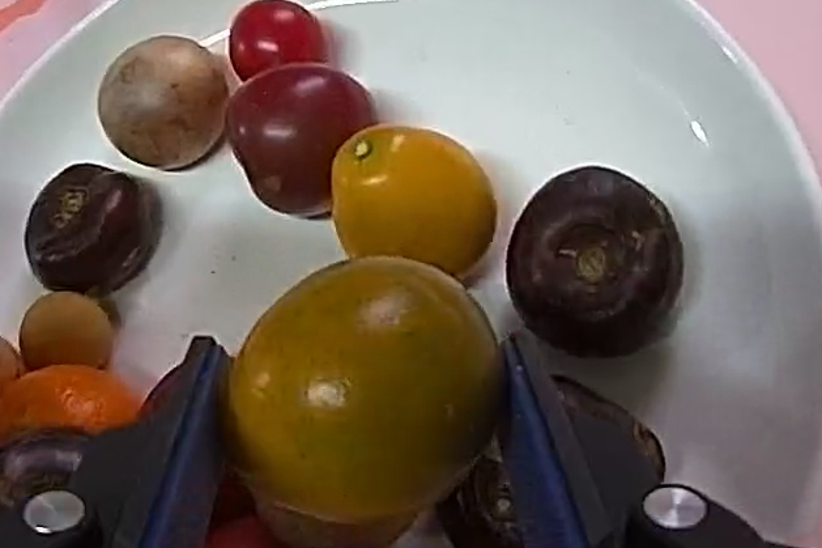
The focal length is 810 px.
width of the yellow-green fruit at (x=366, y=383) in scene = 3.7 centimeters
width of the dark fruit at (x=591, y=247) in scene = 4.0 centimeters
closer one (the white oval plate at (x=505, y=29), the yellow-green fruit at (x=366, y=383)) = The yellow-green fruit
